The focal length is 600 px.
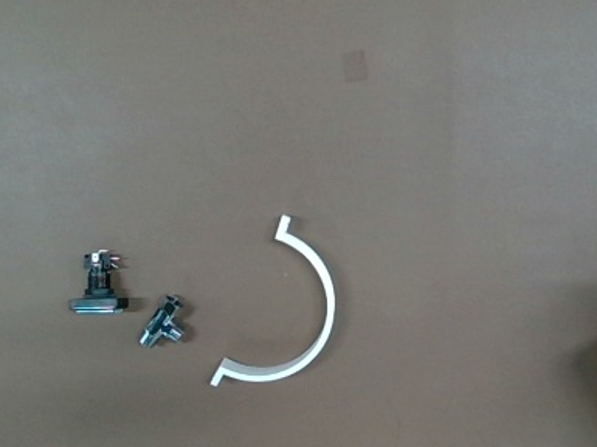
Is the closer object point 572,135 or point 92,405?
point 572,135

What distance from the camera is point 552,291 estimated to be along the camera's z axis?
0.617 m

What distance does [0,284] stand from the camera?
657mm

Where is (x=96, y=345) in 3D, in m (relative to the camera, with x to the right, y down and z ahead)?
(-0.218, 0.133, 0.654)

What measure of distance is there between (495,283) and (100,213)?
422 mm

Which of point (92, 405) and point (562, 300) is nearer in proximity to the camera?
point (562, 300)

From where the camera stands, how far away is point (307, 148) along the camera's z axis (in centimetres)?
62.5

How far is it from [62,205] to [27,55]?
0.156m

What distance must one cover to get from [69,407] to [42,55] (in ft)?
1.229

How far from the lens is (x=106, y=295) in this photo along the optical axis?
2.073ft

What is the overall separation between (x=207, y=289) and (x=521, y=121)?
36.9cm

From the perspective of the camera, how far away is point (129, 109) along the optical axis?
0.636 m

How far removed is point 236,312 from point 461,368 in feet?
0.814

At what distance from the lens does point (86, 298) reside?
24.86 inches

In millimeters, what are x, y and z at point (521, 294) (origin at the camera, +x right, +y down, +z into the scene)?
(236, 75, 619)

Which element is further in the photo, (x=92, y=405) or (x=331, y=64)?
(x=92, y=405)

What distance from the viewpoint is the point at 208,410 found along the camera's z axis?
65.0 centimetres

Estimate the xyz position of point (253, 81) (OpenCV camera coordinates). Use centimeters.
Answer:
(-4.5, -14.3, 62.5)

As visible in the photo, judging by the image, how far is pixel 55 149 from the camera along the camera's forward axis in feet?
2.112

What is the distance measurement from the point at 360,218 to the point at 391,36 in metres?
0.185

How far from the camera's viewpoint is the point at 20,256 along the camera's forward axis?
0.653 m
